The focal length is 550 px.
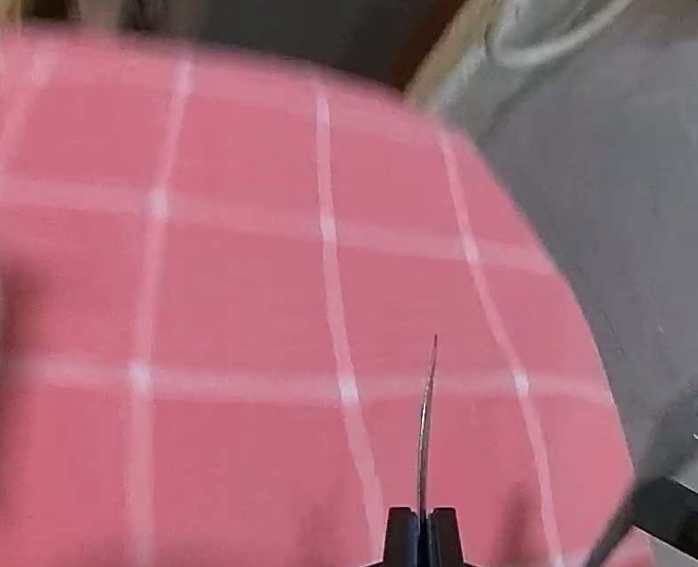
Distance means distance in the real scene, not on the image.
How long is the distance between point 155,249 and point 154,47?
0.619 ft

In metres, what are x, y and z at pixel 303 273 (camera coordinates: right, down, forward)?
(-0.025, -0.006, 0.306)

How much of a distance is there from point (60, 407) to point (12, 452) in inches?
1.17

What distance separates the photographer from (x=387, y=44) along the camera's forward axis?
121.8cm

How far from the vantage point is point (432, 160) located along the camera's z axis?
40.8 centimetres

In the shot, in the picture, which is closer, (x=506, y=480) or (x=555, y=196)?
(x=506, y=480)

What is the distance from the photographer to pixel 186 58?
0.366 m

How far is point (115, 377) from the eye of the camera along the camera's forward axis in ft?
0.745

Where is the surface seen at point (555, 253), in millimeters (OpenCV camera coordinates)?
(319, -54, 821)

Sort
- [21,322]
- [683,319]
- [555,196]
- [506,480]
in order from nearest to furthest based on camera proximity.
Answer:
[21,322] → [506,480] → [683,319] → [555,196]

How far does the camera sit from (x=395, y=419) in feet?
0.876

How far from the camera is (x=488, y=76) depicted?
877 mm

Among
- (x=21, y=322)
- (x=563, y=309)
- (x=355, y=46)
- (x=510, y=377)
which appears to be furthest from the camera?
(x=355, y=46)

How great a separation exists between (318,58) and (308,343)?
3.516 ft

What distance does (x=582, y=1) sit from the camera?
73.5 cm

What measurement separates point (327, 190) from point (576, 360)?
0.648 feet

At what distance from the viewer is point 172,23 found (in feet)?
4.123

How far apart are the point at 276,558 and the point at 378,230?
0.693 ft

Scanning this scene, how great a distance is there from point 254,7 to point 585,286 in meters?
0.845

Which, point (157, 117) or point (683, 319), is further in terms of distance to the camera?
point (683, 319)

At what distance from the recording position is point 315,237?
32.6cm

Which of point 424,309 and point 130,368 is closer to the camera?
point 130,368

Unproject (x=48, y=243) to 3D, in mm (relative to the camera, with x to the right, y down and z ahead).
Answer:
(-153, -26, 253)
